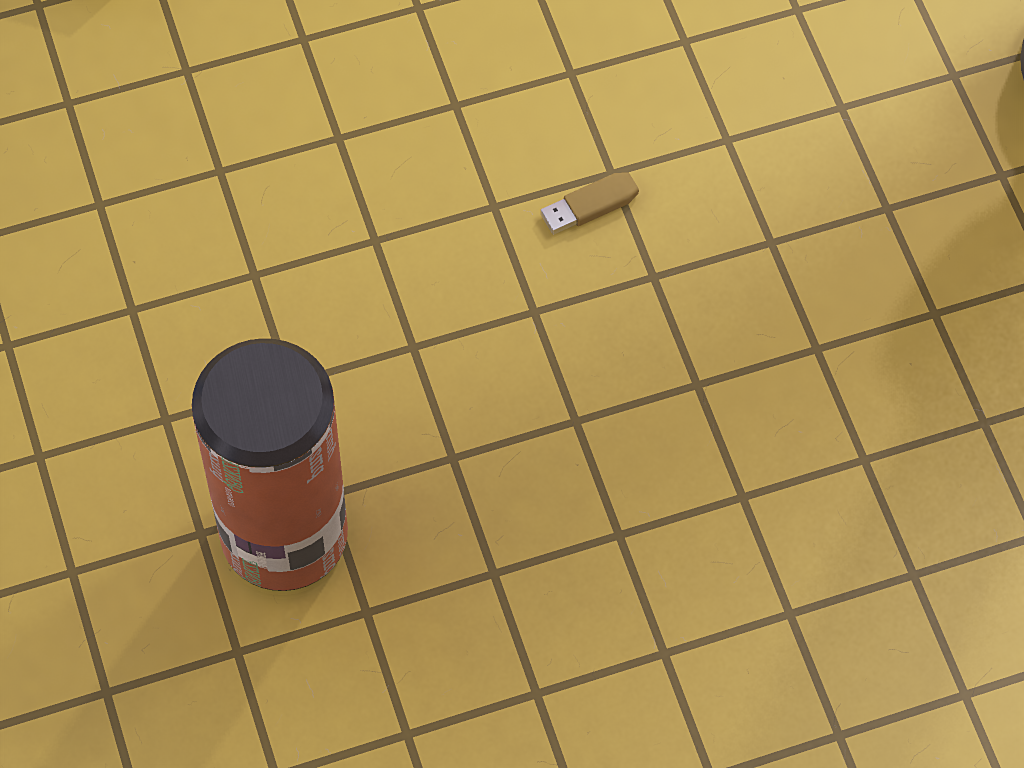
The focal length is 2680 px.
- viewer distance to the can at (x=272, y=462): 98.8 cm
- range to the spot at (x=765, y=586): 111.0 cm
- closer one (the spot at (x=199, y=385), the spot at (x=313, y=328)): the spot at (x=199, y=385)
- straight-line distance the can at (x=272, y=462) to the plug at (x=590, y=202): 25.2 cm
